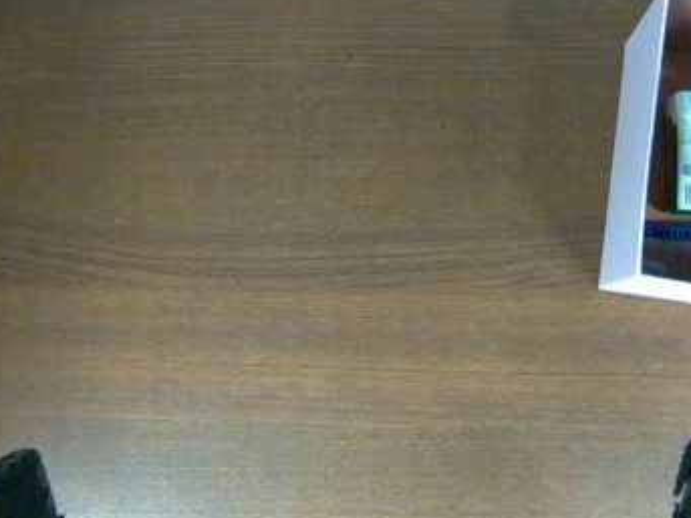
The depth at the point at (627, 158) is 433 millimeters.
distance from the point at (127, 234) to the point at (121, 305) is roughly 56 millimeters
The point at (565, 387) lies at roughly 459 millimeters from the camera.
The estimated depth of the point at (174, 115) from the camera is 533 millimeters.
Judging by eye, the point at (127, 234) is 524 millimeters from the camera.
